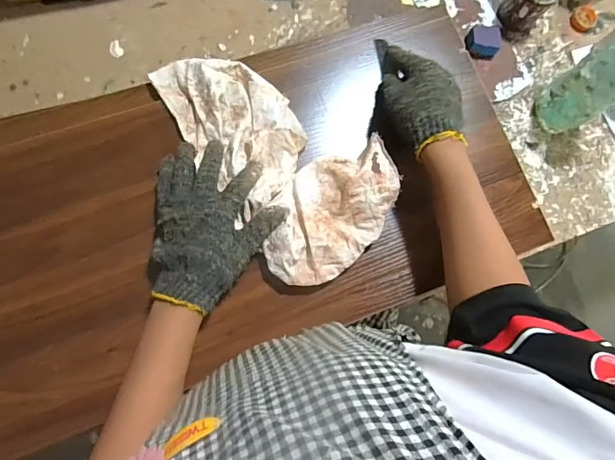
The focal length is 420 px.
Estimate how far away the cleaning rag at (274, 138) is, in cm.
47.3
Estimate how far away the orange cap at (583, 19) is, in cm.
71.5
